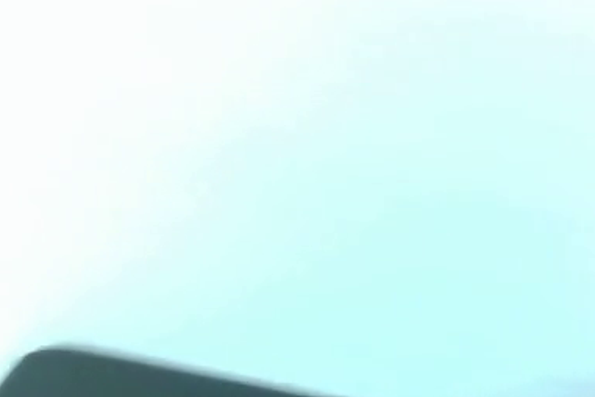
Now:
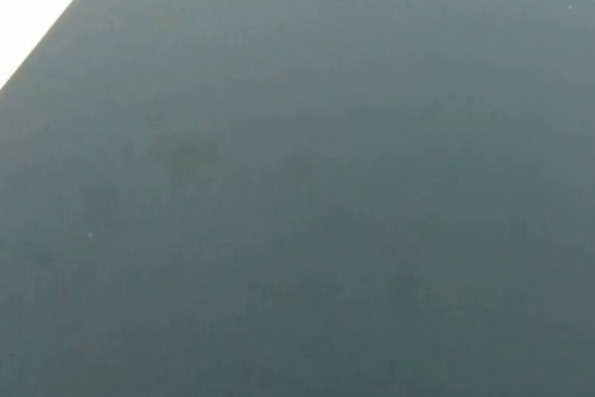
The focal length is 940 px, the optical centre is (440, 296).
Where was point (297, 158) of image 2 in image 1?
out of view
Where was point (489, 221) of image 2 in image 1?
out of view
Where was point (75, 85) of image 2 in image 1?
out of view
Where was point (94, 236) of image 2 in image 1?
out of view
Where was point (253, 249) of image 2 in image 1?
out of view
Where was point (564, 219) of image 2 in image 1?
out of view
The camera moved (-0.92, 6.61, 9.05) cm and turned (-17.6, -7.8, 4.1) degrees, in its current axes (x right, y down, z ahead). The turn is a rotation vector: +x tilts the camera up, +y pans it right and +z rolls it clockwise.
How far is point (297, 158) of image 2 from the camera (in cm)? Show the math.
Match in image 1: out of view, so can't triangulate
Depth by eye ≈ 37.7 cm
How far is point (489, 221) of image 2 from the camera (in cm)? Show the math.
Match in image 1: out of view, so can't triangulate
Depth by eye ≈ 36.3 cm
